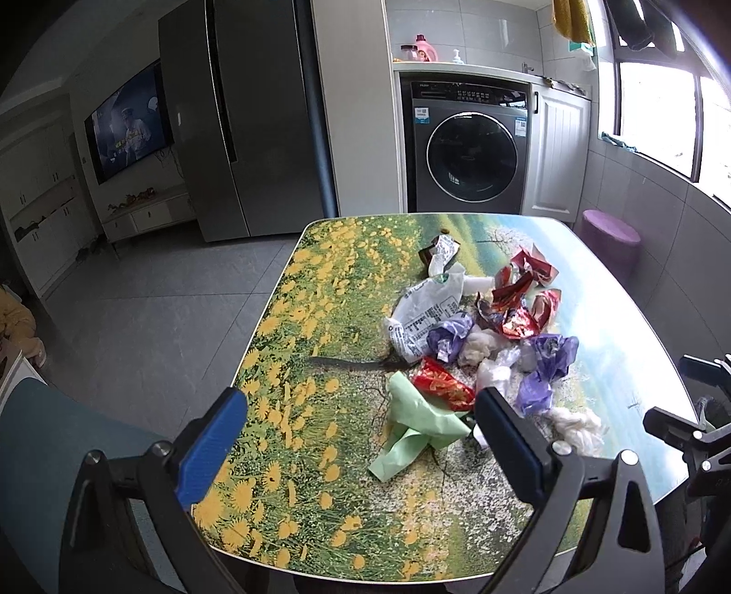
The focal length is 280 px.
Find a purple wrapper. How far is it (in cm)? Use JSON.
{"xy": [445, 339], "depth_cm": 26.2}
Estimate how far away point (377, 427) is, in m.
0.230
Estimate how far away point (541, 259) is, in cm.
35.4
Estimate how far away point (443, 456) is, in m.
0.202
